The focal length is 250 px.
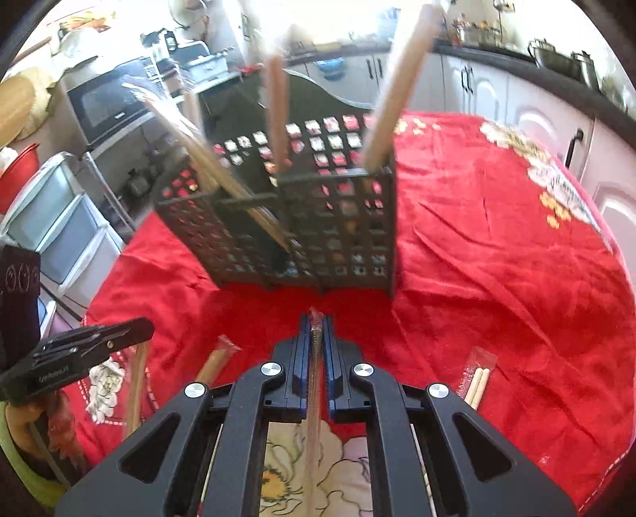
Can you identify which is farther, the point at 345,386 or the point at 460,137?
the point at 460,137

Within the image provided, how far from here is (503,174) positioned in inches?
9.21

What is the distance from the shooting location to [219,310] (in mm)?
208

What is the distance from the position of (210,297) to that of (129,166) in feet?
4.105

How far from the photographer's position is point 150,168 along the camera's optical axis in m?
0.936

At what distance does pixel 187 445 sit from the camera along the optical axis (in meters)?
0.042

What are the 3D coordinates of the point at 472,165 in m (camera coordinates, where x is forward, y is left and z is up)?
(0.258, -0.207, 0.128)

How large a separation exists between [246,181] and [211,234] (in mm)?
49

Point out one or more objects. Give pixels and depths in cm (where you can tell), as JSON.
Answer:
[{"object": "microwave", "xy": [107, 103]}, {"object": "red-printed wrapper", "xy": [479, 378], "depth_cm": 11.9}]

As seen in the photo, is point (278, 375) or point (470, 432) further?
point (278, 375)

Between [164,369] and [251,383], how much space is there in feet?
0.569

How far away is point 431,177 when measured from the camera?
0.840ft

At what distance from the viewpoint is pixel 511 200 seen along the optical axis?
0.203 meters

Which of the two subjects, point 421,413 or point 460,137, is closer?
point 421,413

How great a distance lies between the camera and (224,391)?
2.81 inches

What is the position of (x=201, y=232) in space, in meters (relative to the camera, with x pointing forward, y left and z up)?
(0.179, 0.091, 0.023)

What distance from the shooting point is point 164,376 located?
0.174 metres

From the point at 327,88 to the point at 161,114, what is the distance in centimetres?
147.2
